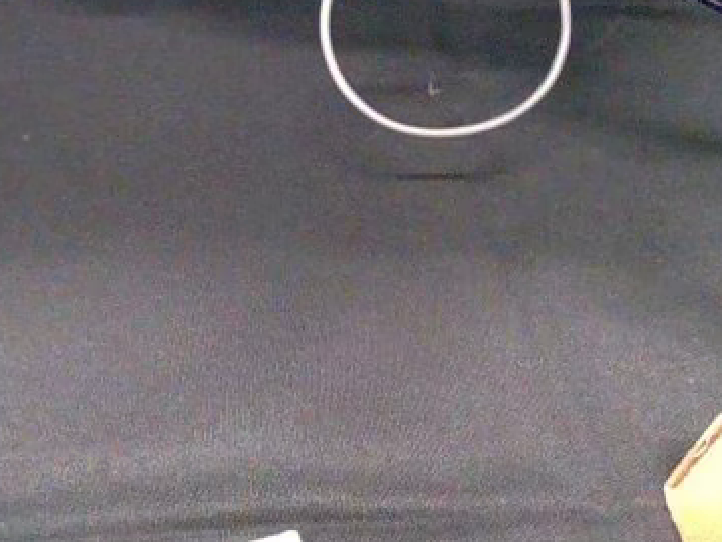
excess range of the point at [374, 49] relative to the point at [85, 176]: 0.066 m
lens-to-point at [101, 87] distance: 0.319 m
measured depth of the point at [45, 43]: 0.335 m
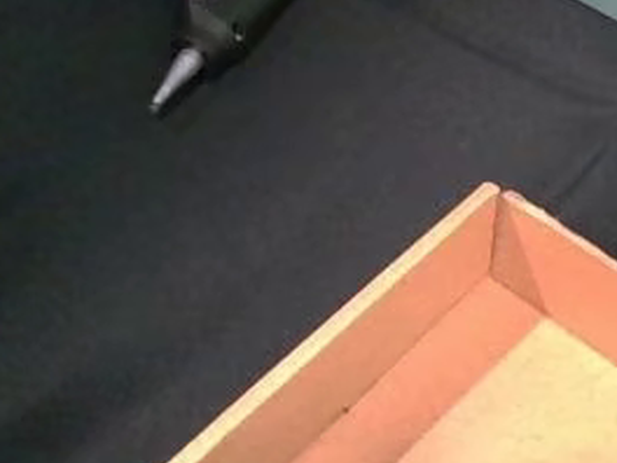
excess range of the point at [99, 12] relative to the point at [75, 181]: 0.054 m
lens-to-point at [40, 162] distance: 0.332 m
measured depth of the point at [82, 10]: 0.382 m
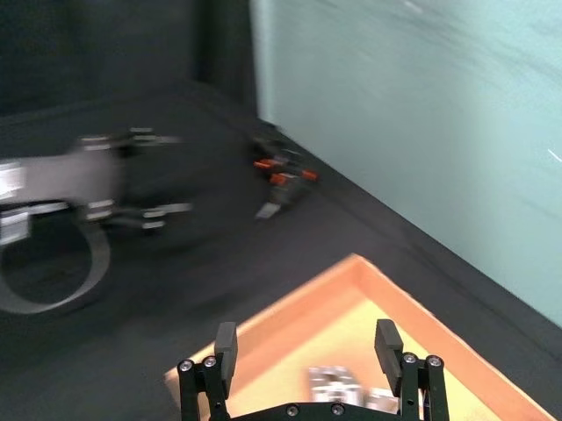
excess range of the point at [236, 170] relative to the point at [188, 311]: 0.175 m
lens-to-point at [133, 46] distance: 0.722 m
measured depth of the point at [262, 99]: 1.045 m
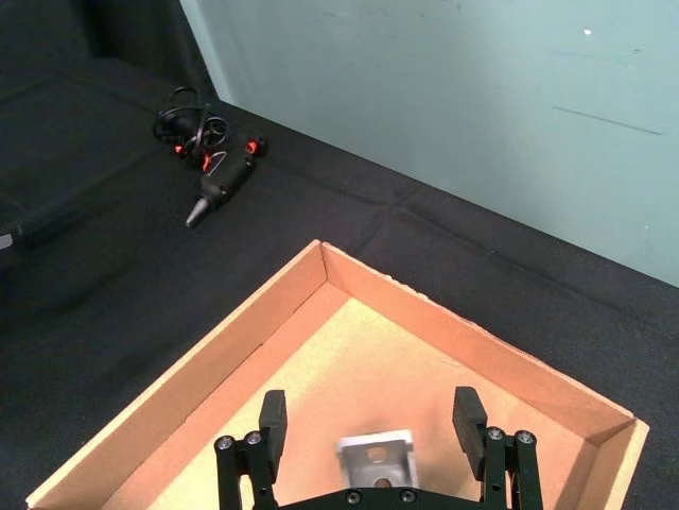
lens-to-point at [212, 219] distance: 0.361 m
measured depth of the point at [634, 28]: 0.419 m
